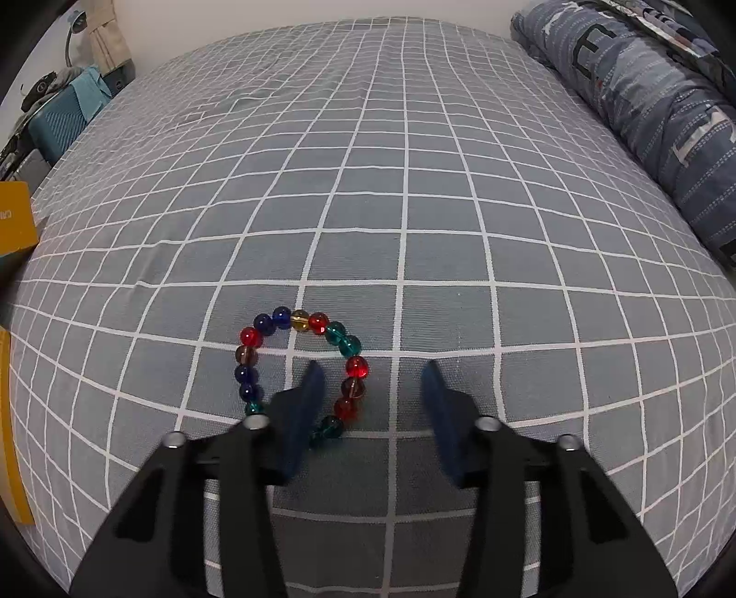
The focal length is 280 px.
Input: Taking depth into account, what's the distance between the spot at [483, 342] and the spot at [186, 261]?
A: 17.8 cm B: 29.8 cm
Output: A
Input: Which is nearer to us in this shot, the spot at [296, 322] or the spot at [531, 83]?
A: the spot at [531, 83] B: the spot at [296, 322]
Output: B
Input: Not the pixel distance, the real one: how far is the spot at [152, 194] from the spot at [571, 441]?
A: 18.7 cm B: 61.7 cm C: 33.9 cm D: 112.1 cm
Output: C
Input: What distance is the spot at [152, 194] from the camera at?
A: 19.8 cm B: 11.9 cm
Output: A
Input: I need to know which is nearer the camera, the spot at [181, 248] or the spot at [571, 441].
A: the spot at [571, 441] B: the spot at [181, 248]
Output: A
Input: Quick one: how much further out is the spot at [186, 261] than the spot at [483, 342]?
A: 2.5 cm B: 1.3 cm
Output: A
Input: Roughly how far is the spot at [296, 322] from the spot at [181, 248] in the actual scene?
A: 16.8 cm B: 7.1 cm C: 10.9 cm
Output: C
